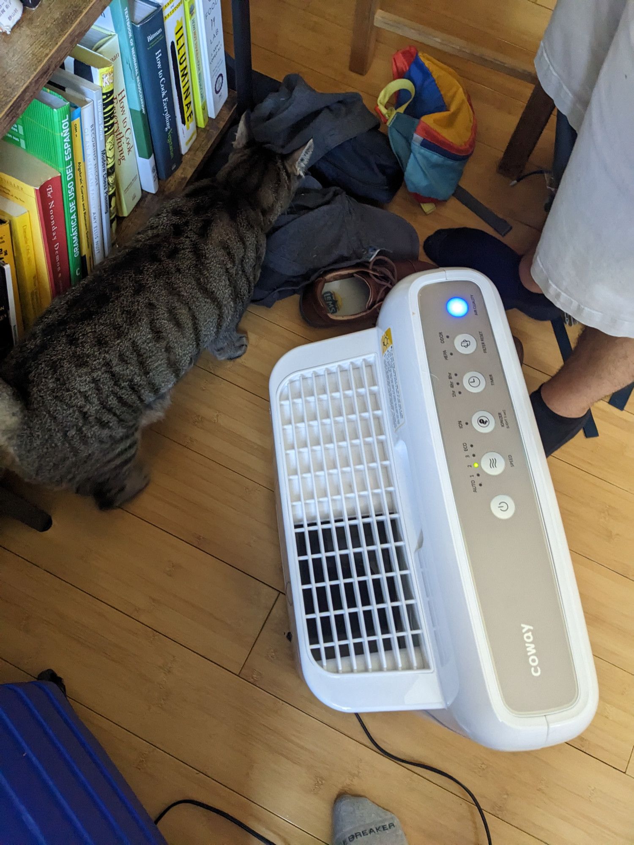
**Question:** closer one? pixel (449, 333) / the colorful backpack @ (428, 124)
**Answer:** pixel (449, 333)

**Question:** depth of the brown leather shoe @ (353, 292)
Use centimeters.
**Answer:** 124.2 cm

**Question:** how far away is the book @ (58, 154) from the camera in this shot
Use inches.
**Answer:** 35.6 in

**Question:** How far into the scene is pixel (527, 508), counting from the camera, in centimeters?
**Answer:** 83.6 cm

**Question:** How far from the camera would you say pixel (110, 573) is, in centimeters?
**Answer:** 109.7 cm

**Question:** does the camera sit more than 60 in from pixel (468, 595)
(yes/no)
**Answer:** no

